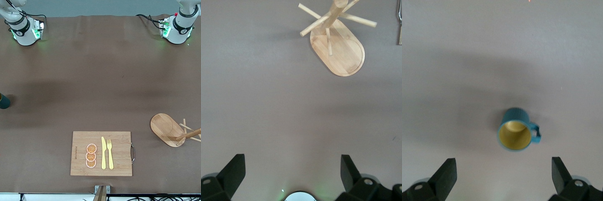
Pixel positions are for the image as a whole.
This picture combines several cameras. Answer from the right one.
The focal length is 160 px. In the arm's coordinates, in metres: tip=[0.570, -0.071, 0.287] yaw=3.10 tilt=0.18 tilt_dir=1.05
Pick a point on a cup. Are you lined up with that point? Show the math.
Cup: pixel (514, 135)
Spot straight below the gripper: (518, 94)
Offset right in the picture ≈ -0.012 m
Offset up in the picture ≈ -0.112 m
Picture right, in the arm's axes = (cos(yaw), sin(yaw)) = (cos(3.10), sin(3.10)) = (-0.999, 0.042)
Picture up, in the arm's axes = (-sin(yaw), cos(yaw)) = (-0.042, -0.999)
Move = offset right * picture right + offset up * picture up = -0.012 * (-0.999, 0.042) + (-0.112) * (-0.042, -0.999) = (0.017, 0.111) m
Target = tip + move = (0.570, -0.071) + (0.017, 0.111) = (0.587, 0.040) m
Distance to move = sqrt(0.017^2 + 0.111^2) = 0.112 m
Lined up (within 0.02 m)? 0.112 >= 0.02, so no
